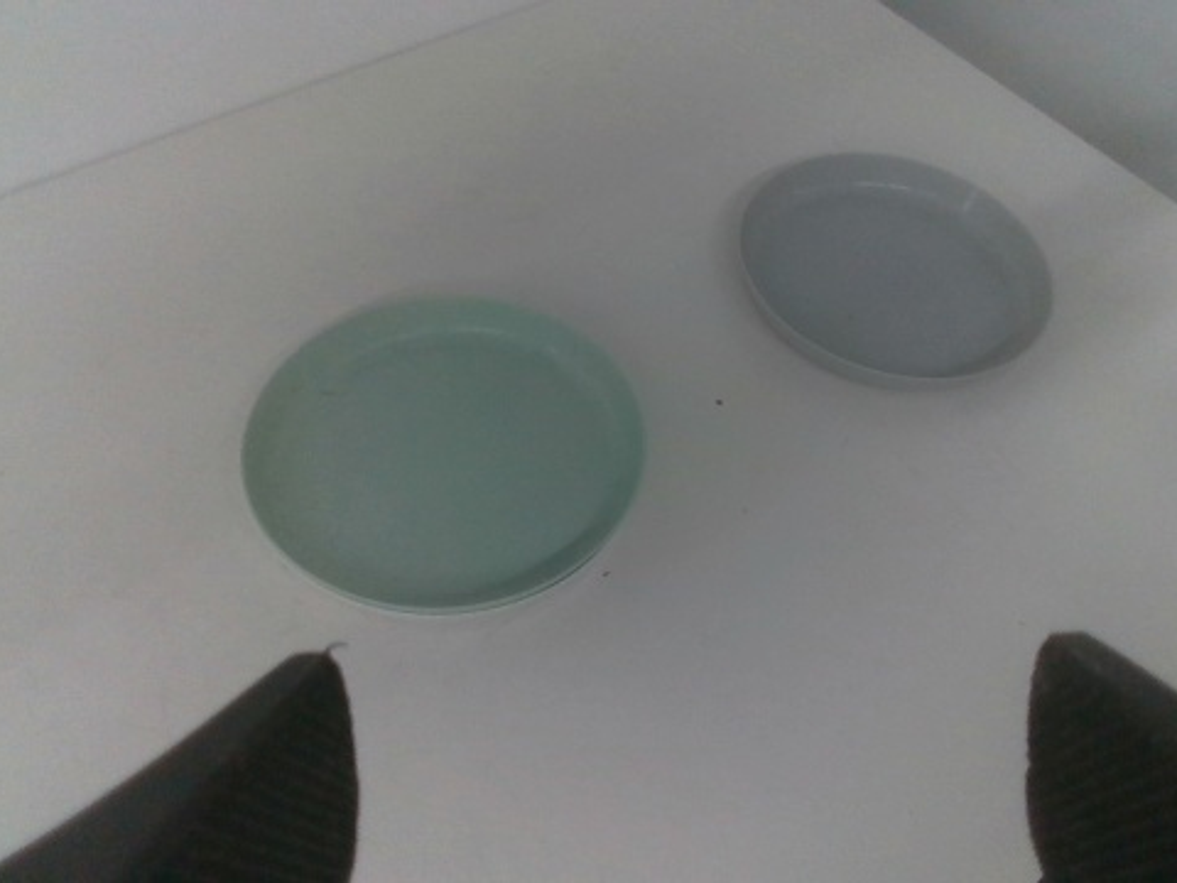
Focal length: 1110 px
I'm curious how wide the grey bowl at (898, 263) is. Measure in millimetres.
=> Something like 179 mm.
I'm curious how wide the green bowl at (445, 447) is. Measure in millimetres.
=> Something like 186 mm.
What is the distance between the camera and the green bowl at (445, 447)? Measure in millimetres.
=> Somewhere near 541 mm.
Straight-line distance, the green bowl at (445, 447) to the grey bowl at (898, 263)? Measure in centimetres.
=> They're about 29 cm apart.
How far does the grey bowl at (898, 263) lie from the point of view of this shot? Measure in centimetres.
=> It's 66 cm away.
